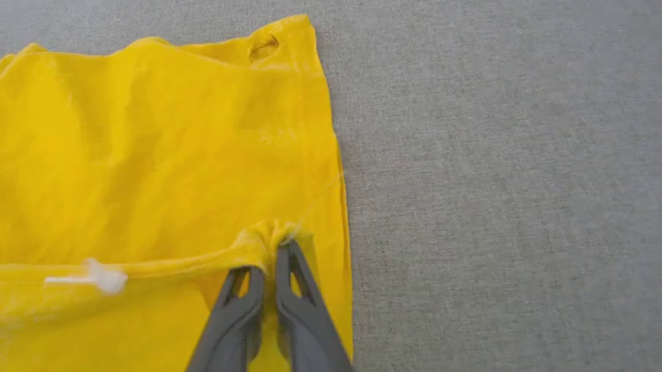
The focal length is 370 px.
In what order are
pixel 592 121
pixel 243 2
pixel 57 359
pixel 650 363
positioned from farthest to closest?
pixel 243 2 > pixel 592 121 > pixel 650 363 > pixel 57 359

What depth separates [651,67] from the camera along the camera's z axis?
23.6 centimetres

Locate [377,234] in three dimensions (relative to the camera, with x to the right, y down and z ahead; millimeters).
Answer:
(21, 23, 178)

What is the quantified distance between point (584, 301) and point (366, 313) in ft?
0.298

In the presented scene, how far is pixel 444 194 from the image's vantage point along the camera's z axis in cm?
18.8

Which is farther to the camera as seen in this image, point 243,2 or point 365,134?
point 243,2

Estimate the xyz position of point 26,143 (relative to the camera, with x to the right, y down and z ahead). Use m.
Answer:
(-0.176, -0.026, 0.192)

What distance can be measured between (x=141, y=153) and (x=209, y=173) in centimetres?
4.0

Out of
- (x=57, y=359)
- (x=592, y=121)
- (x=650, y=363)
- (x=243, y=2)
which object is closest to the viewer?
(x=57, y=359)

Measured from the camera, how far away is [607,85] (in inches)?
8.90

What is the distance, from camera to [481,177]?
194mm

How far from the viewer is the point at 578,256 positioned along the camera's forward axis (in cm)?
17.8

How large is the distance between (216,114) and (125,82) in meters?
0.064

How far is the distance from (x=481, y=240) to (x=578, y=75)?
0.396ft

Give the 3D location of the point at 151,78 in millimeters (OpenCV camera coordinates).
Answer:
(-104, -63, 205)

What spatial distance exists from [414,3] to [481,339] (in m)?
0.206

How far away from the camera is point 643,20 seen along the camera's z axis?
25.7 cm

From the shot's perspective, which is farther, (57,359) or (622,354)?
(622,354)

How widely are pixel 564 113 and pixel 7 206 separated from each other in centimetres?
29.9

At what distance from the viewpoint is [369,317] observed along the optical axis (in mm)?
162

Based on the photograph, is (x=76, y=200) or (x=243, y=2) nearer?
(x=76, y=200)

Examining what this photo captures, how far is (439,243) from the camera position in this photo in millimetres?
177

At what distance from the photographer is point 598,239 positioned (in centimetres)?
18.2
